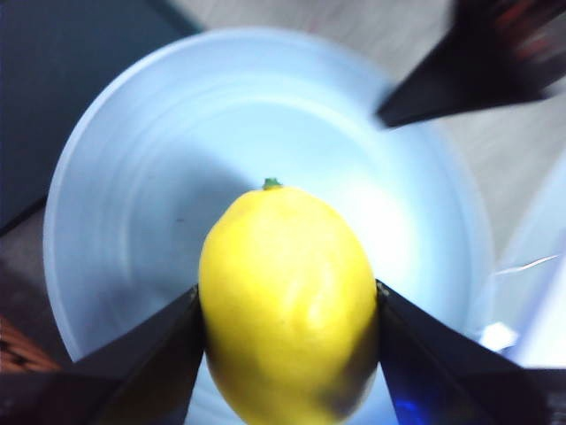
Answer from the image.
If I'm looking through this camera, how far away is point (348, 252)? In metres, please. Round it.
about 0.11 metres
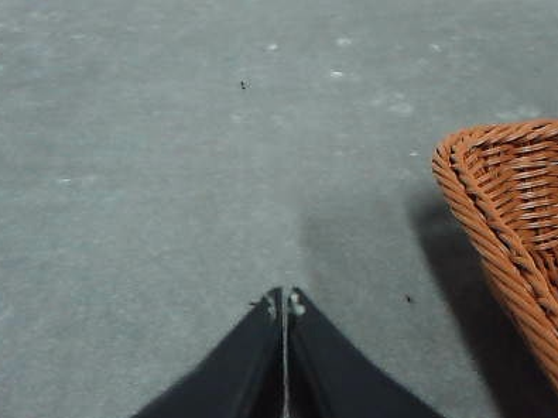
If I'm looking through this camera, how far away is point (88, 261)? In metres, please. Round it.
about 0.33 metres
